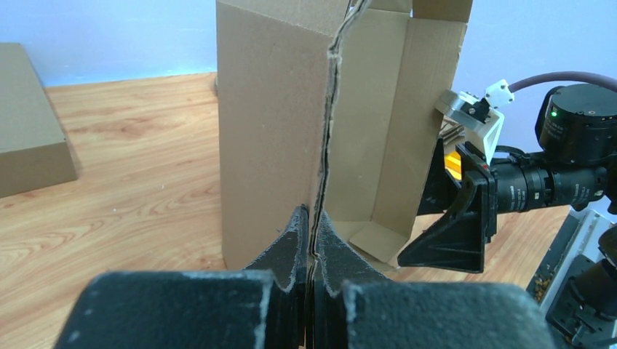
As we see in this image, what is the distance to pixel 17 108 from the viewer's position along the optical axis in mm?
369

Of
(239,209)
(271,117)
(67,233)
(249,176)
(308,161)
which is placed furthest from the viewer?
(67,233)

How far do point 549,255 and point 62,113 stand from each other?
0.82 m

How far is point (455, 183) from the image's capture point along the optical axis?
0.36 metres

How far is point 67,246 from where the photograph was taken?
327mm

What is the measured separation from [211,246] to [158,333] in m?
0.36

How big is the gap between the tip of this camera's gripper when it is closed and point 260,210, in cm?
6.6

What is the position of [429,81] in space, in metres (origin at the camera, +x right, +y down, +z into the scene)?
(0.119, -0.099, 0.322)

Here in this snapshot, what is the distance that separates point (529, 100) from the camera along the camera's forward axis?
70.7 centimetres

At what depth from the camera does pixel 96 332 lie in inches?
1.17

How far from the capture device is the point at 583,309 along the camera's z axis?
0.44m

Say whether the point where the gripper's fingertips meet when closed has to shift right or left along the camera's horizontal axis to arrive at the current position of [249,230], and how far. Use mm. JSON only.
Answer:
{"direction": "left", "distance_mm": 48}

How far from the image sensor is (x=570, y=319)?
1.387 feet

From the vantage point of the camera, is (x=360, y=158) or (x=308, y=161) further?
(x=360, y=158)

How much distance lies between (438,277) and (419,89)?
10.10 inches

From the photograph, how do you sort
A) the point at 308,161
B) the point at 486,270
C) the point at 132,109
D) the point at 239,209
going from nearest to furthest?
the point at 308,161, the point at 239,209, the point at 486,270, the point at 132,109

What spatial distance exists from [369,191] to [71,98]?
498 millimetres

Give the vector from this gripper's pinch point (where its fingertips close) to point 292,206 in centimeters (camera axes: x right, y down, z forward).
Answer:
(-1.0, -0.3, 1.1)

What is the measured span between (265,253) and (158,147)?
0.45 metres

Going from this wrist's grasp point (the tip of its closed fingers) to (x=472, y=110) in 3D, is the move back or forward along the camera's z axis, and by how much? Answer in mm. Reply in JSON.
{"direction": "forward", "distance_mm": 143}

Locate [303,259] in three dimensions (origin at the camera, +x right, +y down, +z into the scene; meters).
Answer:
(-0.003, 0.023, 0.089)

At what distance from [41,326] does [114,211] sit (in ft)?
0.44

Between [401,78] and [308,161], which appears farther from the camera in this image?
[401,78]

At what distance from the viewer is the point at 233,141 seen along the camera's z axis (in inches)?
8.73

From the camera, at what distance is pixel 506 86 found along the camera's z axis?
27.2 cm

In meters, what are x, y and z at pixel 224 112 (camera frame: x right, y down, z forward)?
(-0.065, -0.048, 0.228)

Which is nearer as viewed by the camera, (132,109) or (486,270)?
(486,270)
